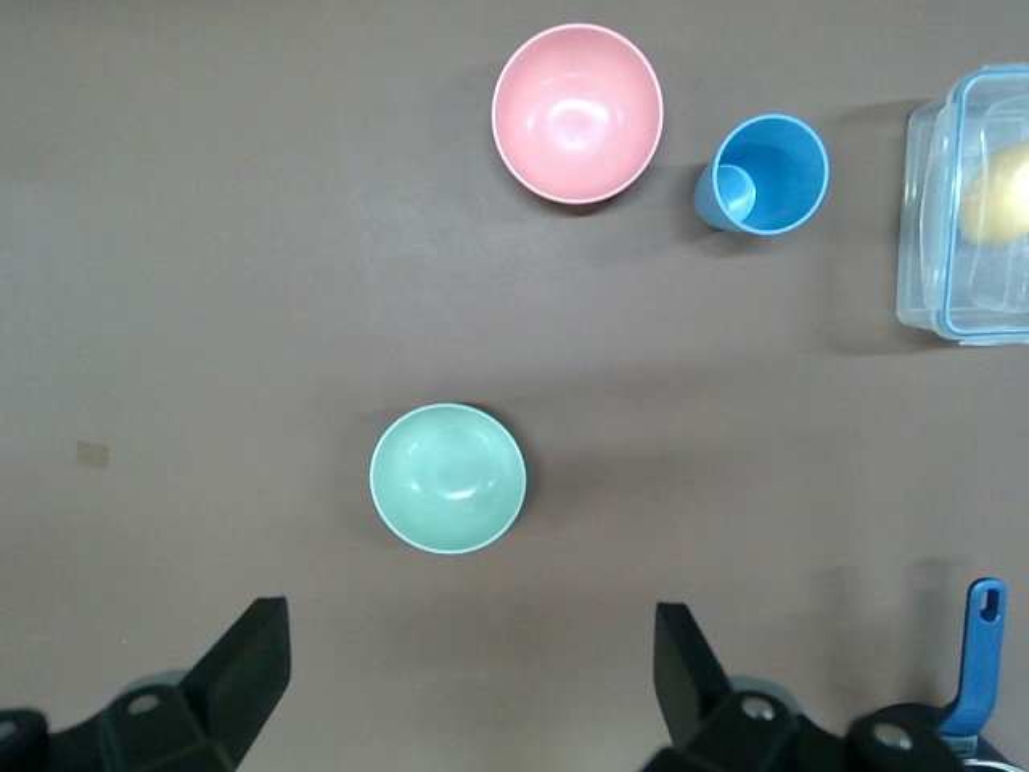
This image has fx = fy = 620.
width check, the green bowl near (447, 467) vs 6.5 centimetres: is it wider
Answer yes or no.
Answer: yes
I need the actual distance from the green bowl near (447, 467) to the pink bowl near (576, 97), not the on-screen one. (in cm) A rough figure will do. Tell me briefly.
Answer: Around 35 centimetres, point to point.
